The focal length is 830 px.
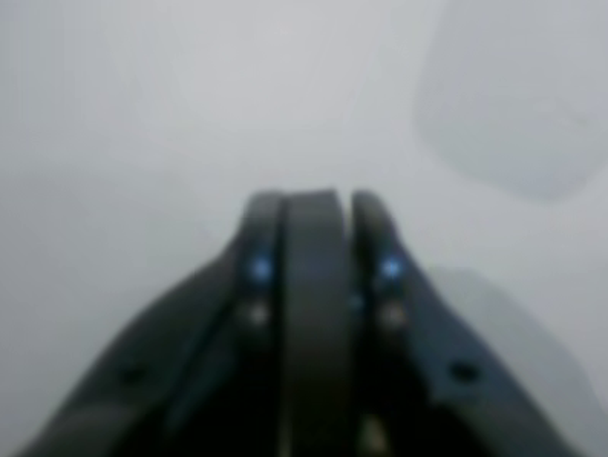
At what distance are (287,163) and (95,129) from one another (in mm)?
38

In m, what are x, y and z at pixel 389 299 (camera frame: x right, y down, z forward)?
(0.010, 0.008, 0.095)

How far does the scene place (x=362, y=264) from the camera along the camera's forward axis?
10.3cm

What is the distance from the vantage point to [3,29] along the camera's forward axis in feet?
0.528

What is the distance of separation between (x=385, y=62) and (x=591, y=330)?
0.178 feet

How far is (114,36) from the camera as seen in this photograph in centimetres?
15.4

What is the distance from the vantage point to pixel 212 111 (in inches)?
5.81

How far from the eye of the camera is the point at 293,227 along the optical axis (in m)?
0.106

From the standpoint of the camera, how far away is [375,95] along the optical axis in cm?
14.0

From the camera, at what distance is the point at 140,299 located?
5.89 inches

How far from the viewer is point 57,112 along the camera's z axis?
6.17 inches

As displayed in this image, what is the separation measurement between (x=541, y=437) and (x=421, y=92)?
0.245 ft

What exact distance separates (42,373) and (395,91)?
0.083 metres

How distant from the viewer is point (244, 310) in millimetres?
95

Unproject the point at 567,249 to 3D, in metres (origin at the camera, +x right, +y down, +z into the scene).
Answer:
(0.041, 0.003, 0.130)

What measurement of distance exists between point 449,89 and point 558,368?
0.048 metres

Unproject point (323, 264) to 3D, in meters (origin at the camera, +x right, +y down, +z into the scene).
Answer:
(0.002, 0.004, 0.100)
